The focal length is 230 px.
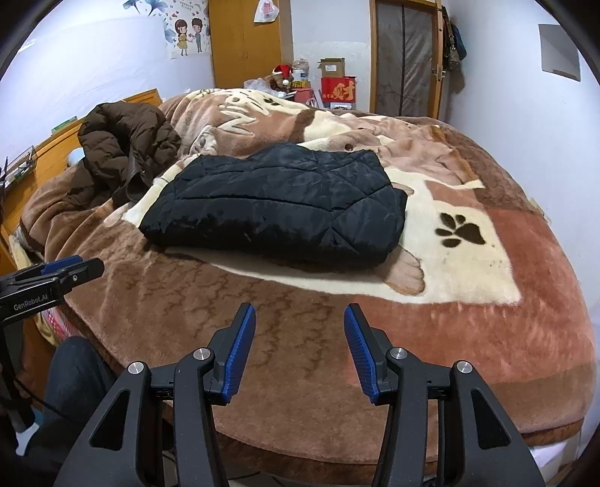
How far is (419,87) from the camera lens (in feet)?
7.019

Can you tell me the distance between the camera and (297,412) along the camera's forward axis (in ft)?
0.681

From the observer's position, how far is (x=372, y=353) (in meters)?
0.079

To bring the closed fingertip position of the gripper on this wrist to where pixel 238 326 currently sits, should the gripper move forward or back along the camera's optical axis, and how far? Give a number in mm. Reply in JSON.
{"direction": "back", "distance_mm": 35}

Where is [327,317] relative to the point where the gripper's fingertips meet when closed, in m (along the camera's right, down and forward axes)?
(0.038, 0.053, 0.174)

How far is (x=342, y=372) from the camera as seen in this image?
23.9 cm

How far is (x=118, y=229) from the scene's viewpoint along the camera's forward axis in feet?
1.648

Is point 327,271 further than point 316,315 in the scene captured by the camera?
Yes

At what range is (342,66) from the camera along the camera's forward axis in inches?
77.37

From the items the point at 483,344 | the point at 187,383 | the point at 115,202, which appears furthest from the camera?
the point at 115,202

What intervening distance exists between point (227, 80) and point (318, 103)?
43.24 inches

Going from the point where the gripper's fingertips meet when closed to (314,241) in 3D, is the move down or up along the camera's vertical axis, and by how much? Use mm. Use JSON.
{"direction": "up", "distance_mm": 51}

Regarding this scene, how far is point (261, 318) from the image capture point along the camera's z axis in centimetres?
30.6

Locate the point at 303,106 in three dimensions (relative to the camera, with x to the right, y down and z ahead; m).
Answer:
(0.021, -0.626, 0.860)

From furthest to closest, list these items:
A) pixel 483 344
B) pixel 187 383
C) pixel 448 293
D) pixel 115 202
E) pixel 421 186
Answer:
pixel 115 202 → pixel 421 186 → pixel 448 293 → pixel 483 344 → pixel 187 383

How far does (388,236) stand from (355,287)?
9.3 centimetres

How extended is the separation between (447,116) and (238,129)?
8.884 ft

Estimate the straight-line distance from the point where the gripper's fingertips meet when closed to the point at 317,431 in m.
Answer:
0.167

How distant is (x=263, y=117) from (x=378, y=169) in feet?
1.780

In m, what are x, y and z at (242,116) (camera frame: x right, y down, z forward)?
(-0.205, -0.488, 0.713)

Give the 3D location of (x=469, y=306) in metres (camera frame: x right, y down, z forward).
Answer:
(0.274, 0.089, 0.288)

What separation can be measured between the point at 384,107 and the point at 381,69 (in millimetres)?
562

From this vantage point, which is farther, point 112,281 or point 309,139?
point 309,139

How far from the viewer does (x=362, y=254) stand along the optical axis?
1.081 ft

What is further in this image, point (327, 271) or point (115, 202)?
point (115, 202)

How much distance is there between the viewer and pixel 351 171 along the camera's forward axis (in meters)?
0.396

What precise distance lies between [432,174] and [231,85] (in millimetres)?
2399
